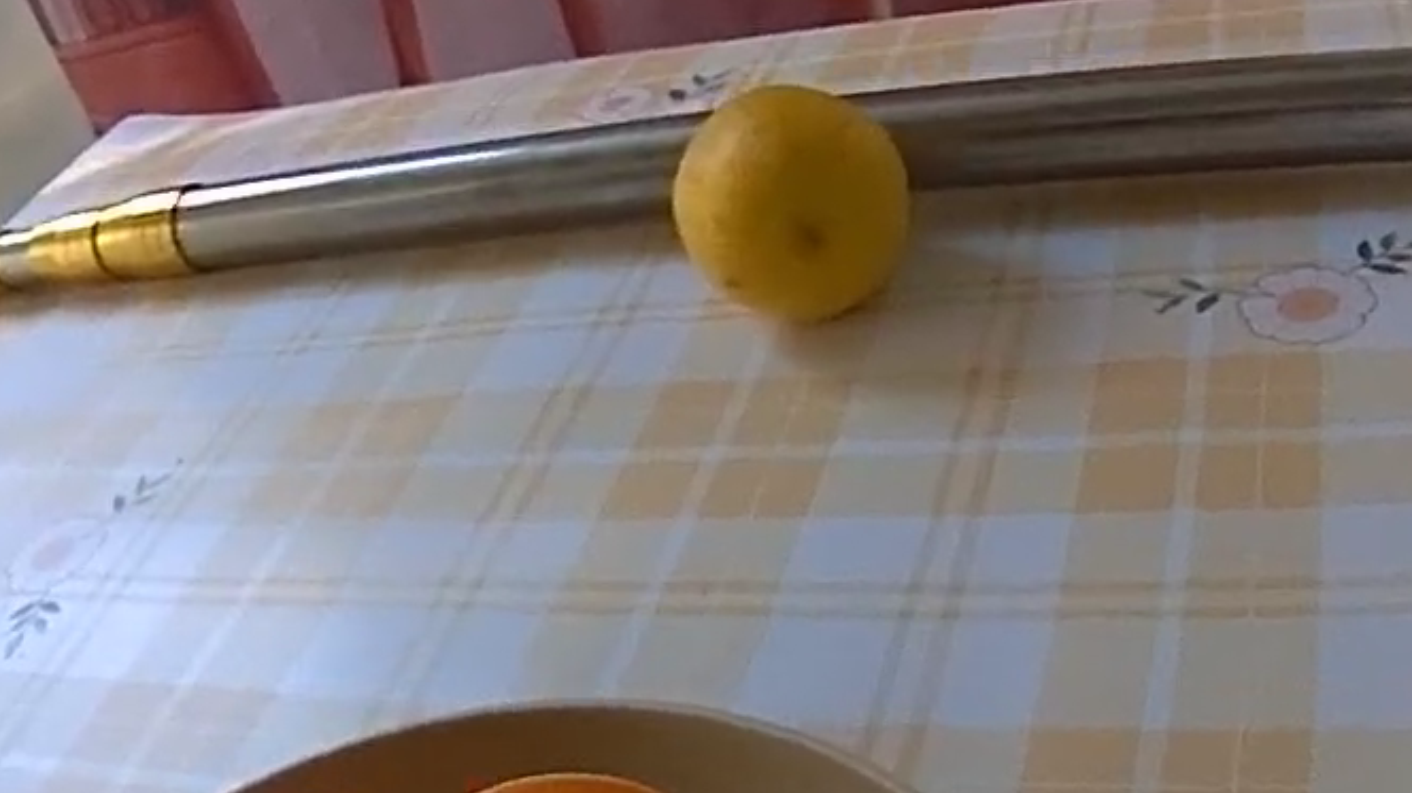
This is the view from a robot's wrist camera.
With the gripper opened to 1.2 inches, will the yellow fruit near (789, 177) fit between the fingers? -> nope
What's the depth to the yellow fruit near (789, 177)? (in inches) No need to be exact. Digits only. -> 14
